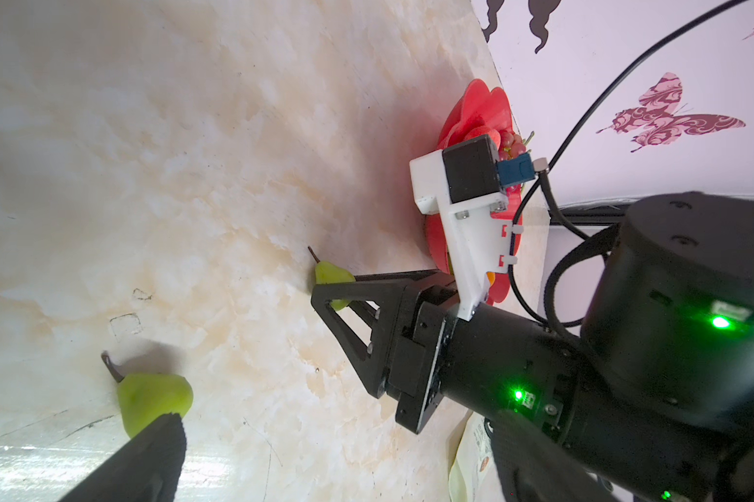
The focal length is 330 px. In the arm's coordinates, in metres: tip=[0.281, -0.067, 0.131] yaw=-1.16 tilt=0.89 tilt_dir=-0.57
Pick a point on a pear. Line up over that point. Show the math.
Pear: pixel (153, 395)
Where the gripper would land: (172, 343)
Offset right in the image ≈ -0.016 m
Offset up in the image ≈ -0.015 m
Image right, in the arm's axes = (cos(yaw), sin(yaw)) = (cos(-1.16), sin(-1.16)) = (0.399, -0.917)
Image up, in the arm's axes = (-sin(yaw), cos(yaw)) = (0.917, 0.399)
Move = offset right × image right + offset up × image up = -0.016 × (0.399, -0.917) + (-0.015) × (0.917, 0.399) = (-0.020, 0.009) m
Target = tip + move = (0.281, -0.067) + (-0.020, 0.009) = (0.261, -0.058) m
Length of the move = √((-0.020)² + 0.009²) = 0.022 m
Lined up already (within 0.02 m)? 0.022 ≥ 0.02, so no
